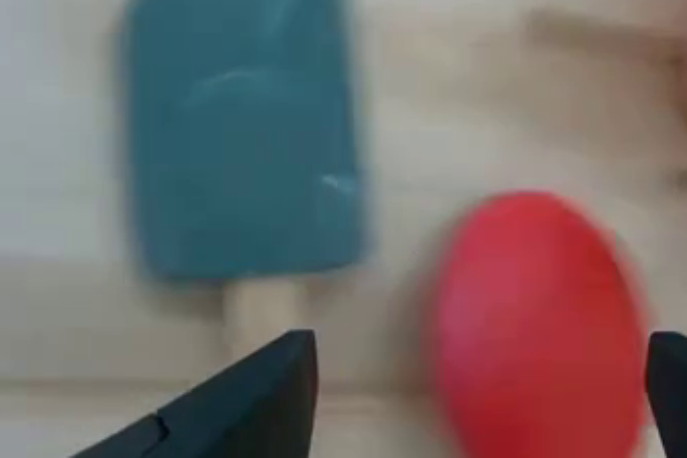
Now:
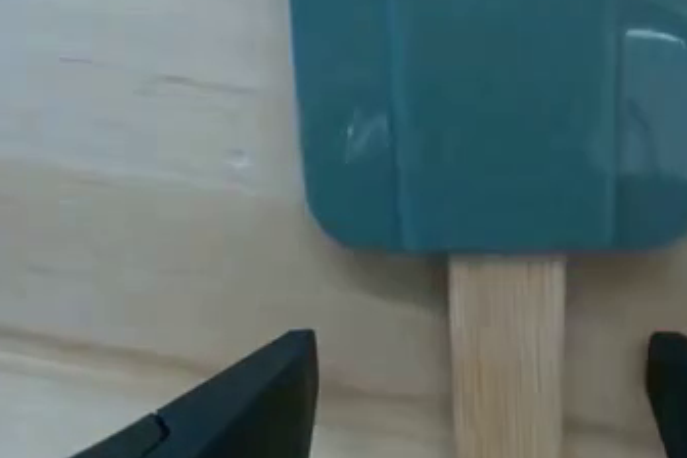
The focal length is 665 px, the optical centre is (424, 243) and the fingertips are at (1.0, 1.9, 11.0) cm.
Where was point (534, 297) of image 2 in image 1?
[283, 304]
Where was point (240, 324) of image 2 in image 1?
[82, 348]
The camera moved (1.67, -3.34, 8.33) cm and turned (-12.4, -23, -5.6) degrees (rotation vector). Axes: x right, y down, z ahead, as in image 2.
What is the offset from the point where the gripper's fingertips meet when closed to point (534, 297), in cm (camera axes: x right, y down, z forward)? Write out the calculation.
Same point in image 1: (283, 304)
Lens distortion: small
Corrected for the turn = (283, 304) rotated by (12.4, 23, 5.6) degrees = (556, 157)
Parallax in y = 157 - 297 = -140 px
Pixels from centre = 157 - 243 = -86 px
Depth = (focal length * move down - pixels from centre * move ahead) / parallax = (665 * (-3.34) - (-86) * 8.33) / (-140) = (-2221.1 - (-716.38)) / (-140) = -1504.72 / (-140) = 10.7 cm
Right of the camera = (x - centre x) * depth / focal length = (534 - 424) * 10.7 / 665 = 1.8 cm
Down from the camera = (y - centre y) * depth / focal length = (297 - 243) * 10.7 / 665 = 0.9 cm
Offset = (right, down, depth) - fingertips = (1.8, 0.9, 10.7) - (1.0, 1.9, 11.0) = (0.8, -1.0, -0.3) cm
Between the fingers? maybe
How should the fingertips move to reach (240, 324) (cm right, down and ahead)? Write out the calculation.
Same point in image 1: (82, 348)
Lens distortion: small
Corrected for the turn = (82, 348) rotated by (12.4, 23, 5.6) degrees = (376, 180)
Parallax in y = 180 - 324 = -144 px
Pixels from centre = 180 - 243 = -63 px
Depth = (focal length * move down - pixels from centre * move ahead) / parallax = (665 * (-3.34) - (-63) * 8.33) / (-144) = (-2221.1 - (-524.79)) / (-144) = -1696.31 / (-144) = 11.8 cm
Right of the camera = (x - centre x) * depth / focal length = (240 - 424) * 11.8 / 665 = -3.3 cm
Down from the camera = (y - centre y) * depth / focal length = (324 - 243) * 11.8 / 665 = 1.4 cm
Offset = (right, down, depth) - fingertips = (-3.3, 1.4, 11.8) - (1.0, 1.9, 11.0) = (-4.3, -0.5, 0.8) cm
Between the fingers? maybe
